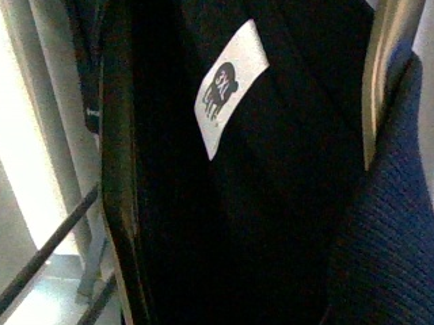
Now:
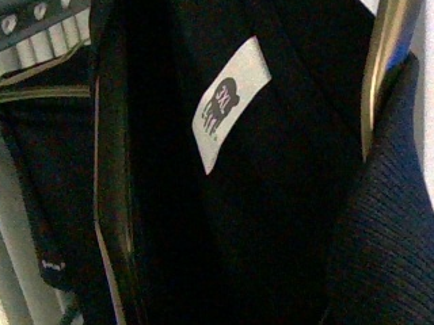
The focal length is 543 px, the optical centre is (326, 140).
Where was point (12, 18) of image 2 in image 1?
out of view
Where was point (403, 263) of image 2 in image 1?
on the gripper
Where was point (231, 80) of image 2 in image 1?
moved
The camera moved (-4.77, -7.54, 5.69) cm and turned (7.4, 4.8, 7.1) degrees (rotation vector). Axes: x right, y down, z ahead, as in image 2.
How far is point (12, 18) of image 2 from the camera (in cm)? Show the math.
In image 1: out of view, so can't triangulate
Estimated depth ≈ 51.6 cm
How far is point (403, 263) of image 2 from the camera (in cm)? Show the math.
In image 1: it moves with the camera, so can't triangulate
Estimated depth ≈ 6.4 cm
